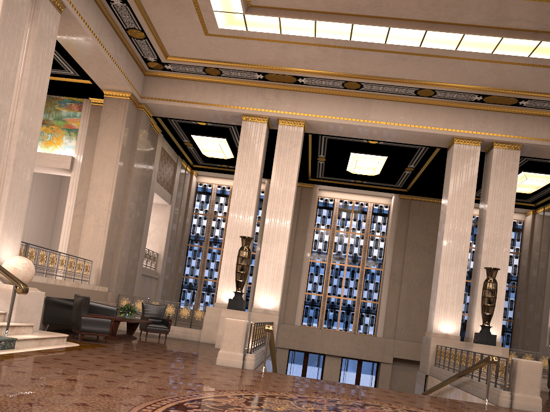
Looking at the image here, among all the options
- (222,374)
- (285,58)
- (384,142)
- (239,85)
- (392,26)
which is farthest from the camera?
(384,142)

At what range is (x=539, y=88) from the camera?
13.6 metres

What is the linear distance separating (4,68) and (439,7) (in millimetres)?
8178

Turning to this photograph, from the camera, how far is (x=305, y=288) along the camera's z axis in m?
21.5

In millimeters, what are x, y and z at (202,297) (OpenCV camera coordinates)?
(-2961, 3729, 21590)

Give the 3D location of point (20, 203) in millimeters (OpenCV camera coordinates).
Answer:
(-4706, -47, 9917)

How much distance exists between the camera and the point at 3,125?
925cm

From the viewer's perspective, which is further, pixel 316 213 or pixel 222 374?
pixel 316 213

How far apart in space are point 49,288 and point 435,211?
1499 centimetres

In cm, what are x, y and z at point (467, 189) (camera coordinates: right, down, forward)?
(511, -41, 1445)

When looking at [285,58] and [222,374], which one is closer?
[222,374]

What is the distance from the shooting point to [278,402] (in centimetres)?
576

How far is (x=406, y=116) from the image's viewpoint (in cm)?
1481

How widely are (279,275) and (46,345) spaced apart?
7217 mm

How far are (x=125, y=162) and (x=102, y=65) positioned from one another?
2.67m

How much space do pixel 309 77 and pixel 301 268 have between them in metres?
8.69

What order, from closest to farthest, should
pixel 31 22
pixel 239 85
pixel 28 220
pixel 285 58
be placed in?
pixel 31 22, pixel 285 58, pixel 239 85, pixel 28 220

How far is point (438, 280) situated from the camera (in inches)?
551

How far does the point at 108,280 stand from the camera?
567 inches

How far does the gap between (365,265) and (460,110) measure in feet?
27.7

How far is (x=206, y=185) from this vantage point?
22584 millimetres

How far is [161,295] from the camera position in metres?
19.6

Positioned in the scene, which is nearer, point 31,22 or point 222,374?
point 222,374
